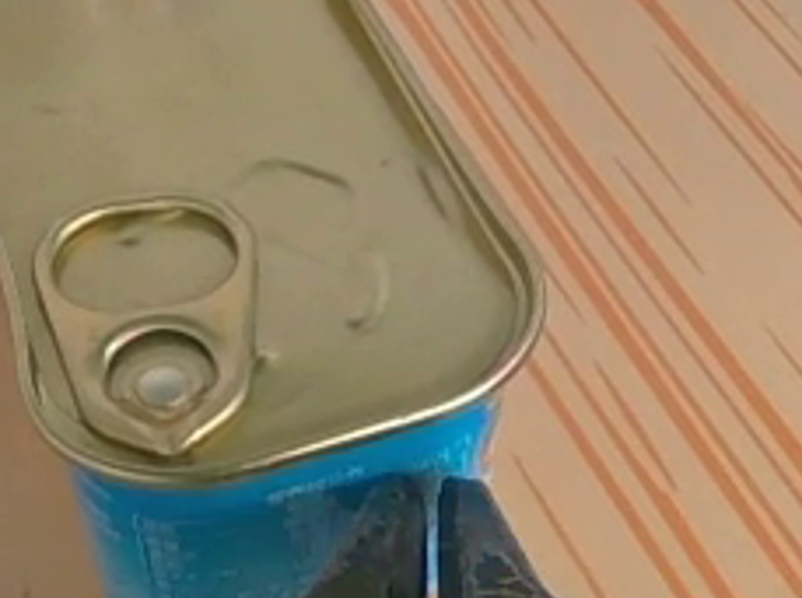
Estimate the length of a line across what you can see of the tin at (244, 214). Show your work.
Real span ≈ 5.3 cm
Endpoints: (12, 313), (444, 129)
Span in the image = √((444 − 12)² + (313 − 129)²) = 470 px
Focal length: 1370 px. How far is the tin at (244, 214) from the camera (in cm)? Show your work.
Depth = focal length × real span ÷ span in the image = 1370 × 5.3 ÷ 470 = 15.4 cm
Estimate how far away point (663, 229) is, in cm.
21.8
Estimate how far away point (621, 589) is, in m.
0.18
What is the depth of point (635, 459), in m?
0.19
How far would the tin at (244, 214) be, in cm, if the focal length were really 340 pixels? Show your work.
Depth = focal length × real span ÷ span in the image = 340 × 5.3 ÷ 470 = 3.8 cm
